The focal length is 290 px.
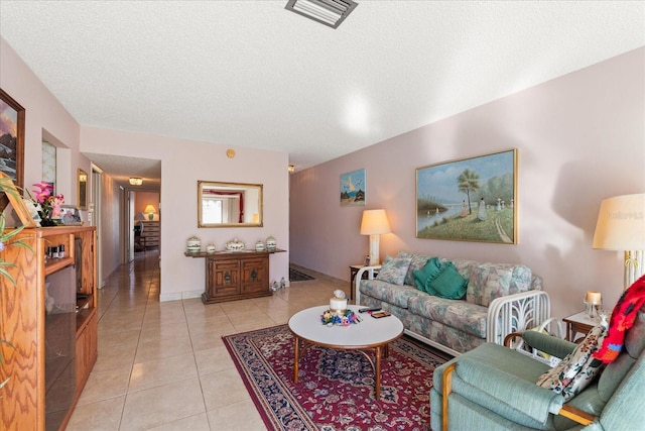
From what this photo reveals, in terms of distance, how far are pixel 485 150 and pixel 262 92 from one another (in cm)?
252

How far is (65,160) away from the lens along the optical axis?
3.62m

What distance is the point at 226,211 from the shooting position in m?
5.04

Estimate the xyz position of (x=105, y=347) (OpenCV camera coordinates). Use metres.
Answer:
(-2.15, 1.31, 2.88)

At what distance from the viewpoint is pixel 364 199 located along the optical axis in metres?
5.19

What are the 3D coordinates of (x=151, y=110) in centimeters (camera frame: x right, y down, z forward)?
(-203, -125, 346)

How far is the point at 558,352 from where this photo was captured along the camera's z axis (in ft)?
5.75

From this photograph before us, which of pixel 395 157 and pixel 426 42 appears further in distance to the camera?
pixel 395 157

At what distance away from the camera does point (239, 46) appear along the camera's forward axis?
2186 mm

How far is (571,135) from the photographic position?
259cm

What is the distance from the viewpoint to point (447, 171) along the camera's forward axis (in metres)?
3.67

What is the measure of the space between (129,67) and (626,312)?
11.7ft

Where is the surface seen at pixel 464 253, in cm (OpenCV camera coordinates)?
(171, 46, 350)

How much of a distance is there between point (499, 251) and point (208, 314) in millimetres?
3673

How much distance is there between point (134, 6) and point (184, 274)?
3.82 meters

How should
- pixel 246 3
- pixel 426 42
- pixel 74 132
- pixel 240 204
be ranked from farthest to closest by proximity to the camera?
1. pixel 240 204
2. pixel 74 132
3. pixel 426 42
4. pixel 246 3

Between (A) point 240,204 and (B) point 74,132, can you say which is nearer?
(B) point 74,132

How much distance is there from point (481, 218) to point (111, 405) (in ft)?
12.2

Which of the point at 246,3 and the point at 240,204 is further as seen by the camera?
the point at 240,204

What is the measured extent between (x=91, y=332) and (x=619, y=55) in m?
4.89

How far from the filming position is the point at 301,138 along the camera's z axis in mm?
4633

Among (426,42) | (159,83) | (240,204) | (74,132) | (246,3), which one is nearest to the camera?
(246,3)

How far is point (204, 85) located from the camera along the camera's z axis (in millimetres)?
2809
